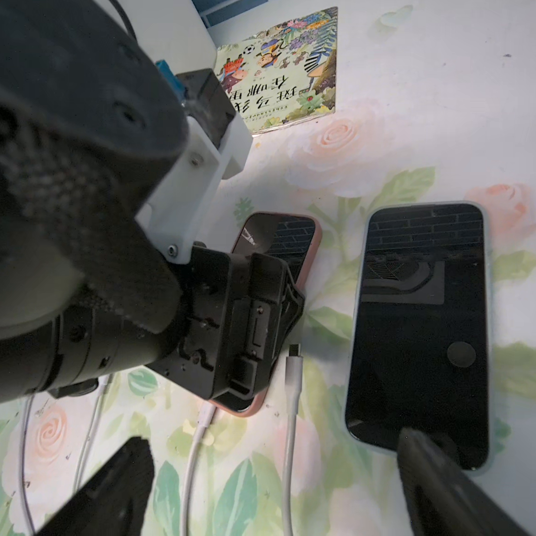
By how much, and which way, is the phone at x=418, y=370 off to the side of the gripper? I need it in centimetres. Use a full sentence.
The sideways correction needed to align the end effector with the phone at x=418, y=370 is 8.5 cm right.
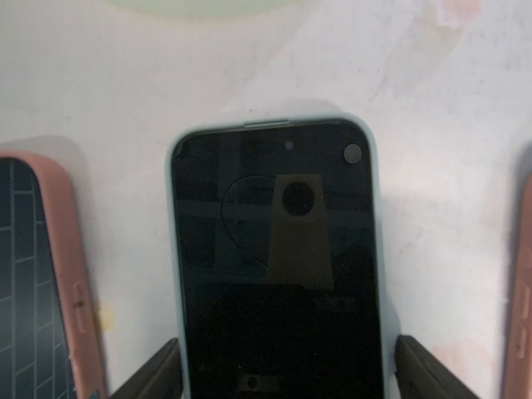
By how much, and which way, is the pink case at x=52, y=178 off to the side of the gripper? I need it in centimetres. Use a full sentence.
The sideways correction needed to align the end effector with the pink case at x=52, y=178 is 8.6 cm left.
